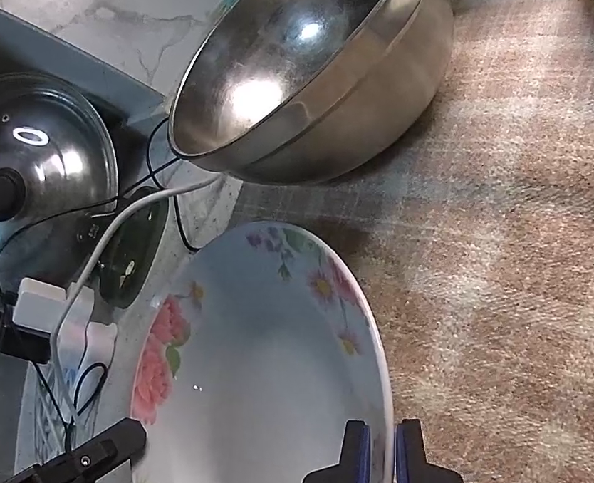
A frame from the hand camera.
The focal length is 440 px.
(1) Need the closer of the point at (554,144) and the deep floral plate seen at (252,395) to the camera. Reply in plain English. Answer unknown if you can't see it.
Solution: I'd say the point at (554,144).
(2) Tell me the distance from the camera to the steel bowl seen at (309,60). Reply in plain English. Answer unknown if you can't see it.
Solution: It's 0.219 metres away.
